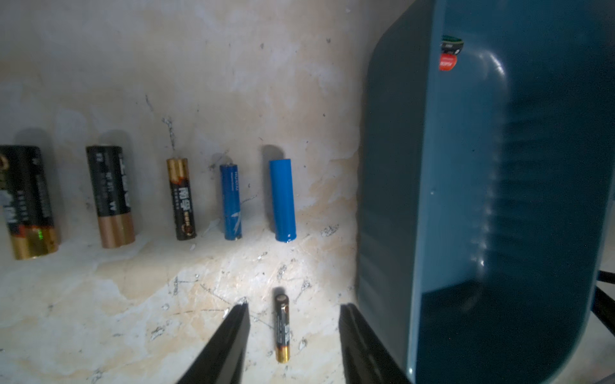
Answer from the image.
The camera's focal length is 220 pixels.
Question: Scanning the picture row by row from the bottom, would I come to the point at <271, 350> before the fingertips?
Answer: yes

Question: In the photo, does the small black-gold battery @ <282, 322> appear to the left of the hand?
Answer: yes

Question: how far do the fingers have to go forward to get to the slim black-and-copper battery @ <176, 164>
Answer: 0.047m

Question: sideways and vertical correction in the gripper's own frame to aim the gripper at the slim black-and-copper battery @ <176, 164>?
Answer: left: 0.067m and up: 0.049m

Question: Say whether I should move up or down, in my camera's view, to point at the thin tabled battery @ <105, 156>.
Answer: up

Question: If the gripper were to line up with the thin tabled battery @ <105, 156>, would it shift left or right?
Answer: left

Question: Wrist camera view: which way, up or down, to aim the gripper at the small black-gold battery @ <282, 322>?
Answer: down

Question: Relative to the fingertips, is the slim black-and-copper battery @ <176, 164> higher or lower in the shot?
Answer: higher

